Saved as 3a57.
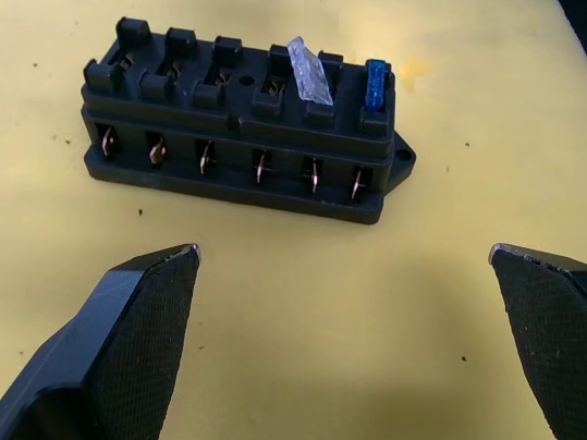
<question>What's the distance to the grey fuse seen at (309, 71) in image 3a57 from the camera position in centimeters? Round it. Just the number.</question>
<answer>12</answer>
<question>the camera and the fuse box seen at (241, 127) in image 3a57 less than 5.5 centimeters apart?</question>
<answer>No.</answer>
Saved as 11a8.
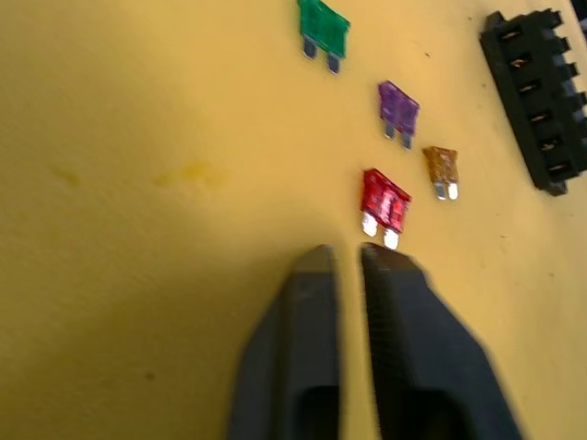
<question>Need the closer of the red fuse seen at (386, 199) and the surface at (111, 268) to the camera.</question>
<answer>surface at (111, 268)</answer>
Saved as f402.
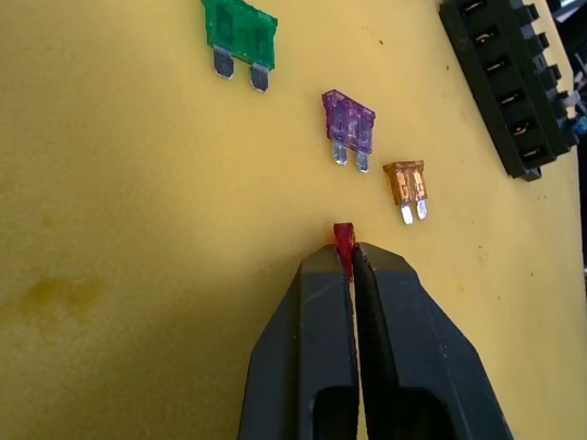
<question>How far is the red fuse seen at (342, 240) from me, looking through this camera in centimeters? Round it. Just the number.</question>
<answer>10</answer>
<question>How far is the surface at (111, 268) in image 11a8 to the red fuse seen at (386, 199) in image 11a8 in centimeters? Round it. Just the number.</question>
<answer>8</answer>
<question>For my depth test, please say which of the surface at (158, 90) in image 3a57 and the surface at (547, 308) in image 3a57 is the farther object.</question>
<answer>surface at (158, 90) in image 3a57</answer>
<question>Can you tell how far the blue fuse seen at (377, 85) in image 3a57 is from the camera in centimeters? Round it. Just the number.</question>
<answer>12</answer>
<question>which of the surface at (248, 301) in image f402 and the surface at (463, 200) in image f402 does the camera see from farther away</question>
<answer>surface at (463, 200) in image f402</answer>
